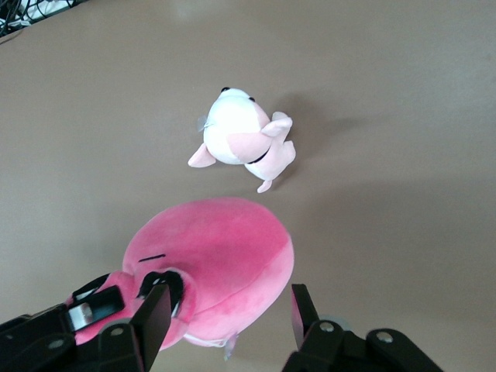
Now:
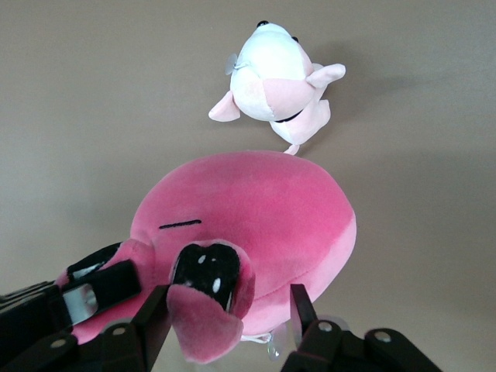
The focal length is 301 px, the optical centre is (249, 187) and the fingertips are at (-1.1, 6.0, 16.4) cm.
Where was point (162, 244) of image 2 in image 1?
[139, 273]
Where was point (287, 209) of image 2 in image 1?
[227, 243]
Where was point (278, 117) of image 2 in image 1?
[244, 161]
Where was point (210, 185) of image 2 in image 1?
[173, 228]
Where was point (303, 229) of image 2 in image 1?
[238, 257]
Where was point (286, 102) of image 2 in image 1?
[246, 150]
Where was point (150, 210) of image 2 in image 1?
[134, 248]
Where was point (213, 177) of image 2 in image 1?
[176, 222]
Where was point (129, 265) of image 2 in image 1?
[115, 289]
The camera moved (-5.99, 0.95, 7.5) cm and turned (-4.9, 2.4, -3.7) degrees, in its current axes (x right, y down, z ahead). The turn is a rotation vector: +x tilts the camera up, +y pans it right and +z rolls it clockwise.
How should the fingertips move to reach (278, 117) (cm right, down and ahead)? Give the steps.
Same point in image 1: (244, 161)
Lens distortion: small
With the camera's turn undone = (244, 161) rotated by (4.9, -2.4, 3.7) degrees = (234, 134)
Disparity in x = 234 - 278 = -44 px
Pixels from centre = 234 - 249 = -15 px
Depth = (focal length × move right - pixels from centre × move ahead) / disparity = (301 × (-5.99) - (-15) × 7.5) / (-44) = (-1802.99 - (-112.5)) / (-44) = -1690.49 / (-44) = 38.4 cm
Right of the camera = (x - centre x) × depth / focal length = (278 - 249) × 38.4 / 301 = 3.7 cm
Down from the camera = (y - centre y) × depth / focal length = (117 - 187) × 38.4 / 301 = -8.9 cm
From the fingertips = (right, down, depth) - fingertips = (3.7, -8.9, 38.4) - (-1.1, 6.0, 16.4) = (4.8, -14.9, 22.0) cm
Between the fingers? no
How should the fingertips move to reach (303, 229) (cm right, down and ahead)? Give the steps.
Same point in image 1: (238, 257)
Lens distortion: small
With the camera's turn undone = (238, 257) rotated by (4.9, -2.4, 3.7) degrees = (222, 229)
Disparity in x = 222 - 303 = -81 px
Pixels from centre = 222 - 249 = -27 px
Depth = (focal length × move right - pixels from centre × move ahead) / disparity = (301 × (-5.99) - (-27) × 7.5) / (-81) = (-1802.99 - (-202.5)) / (-81) = -1600.49 / (-81) = 19.8 cm
Right of the camera = (x - centre x) × depth / focal length = (303 - 249) × 19.8 / 301 = 3.6 cm
Down from the camera = (y - centre y) × depth / focal length = (229 - 187) × 19.8 / 301 = 2.8 cm
From the fingertips = (right, down, depth) - fingertips = (3.6, 2.8, 19.8) - (-1.1, 6.0, 16.4) = (4.7, -3.2, 3.4) cm
Between the fingers? no
